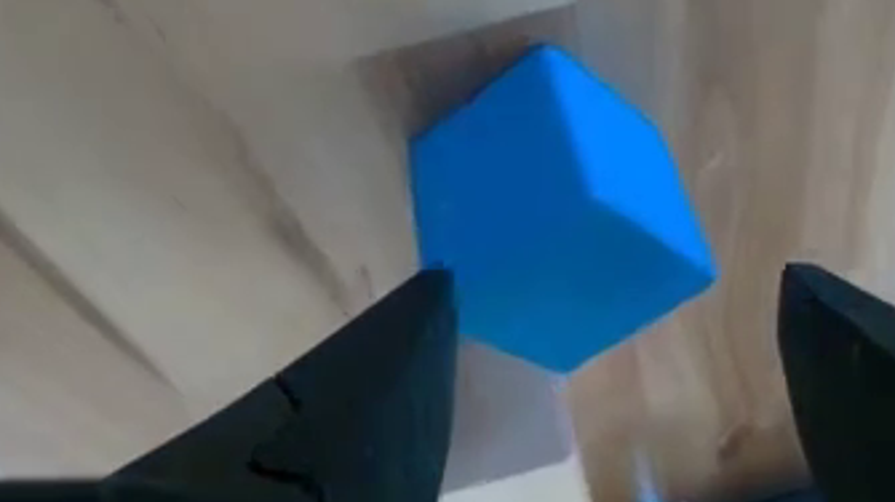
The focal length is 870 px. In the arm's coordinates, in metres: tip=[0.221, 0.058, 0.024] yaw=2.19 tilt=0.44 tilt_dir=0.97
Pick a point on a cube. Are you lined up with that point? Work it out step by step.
Cube: pixel (562, 209)
Spot straight below the gripper: (623, 273)
Gap right in the picture ≈ -0.008 m
Gap up in the picture ≈ 0.012 m
Picture right, in the arm's axes = (cos(yaw), sin(yaw)) = (cos(2.19), sin(2.19)) = (-0.580, 0.814)
Picture up, in the arm's axes = (-sin(yaw), cos(yaw)) = (-0.814, -0.580)
Move = gap right × picture right + gap up × picture up = -0.008 × (-0.580, 0.814) + 0.012 × (-0.814, -0.580) = (-0.005, -0.013) m
New position = tip + move = (0.221, 0.058) + (-0.005, -0.013) = (0.216, 0.045) m
Distance to move = √((-0.005)² + (-0.013)²) = 0.014 m
Lined up (within 0.02 m)? 0.014 < 0.02, so yes
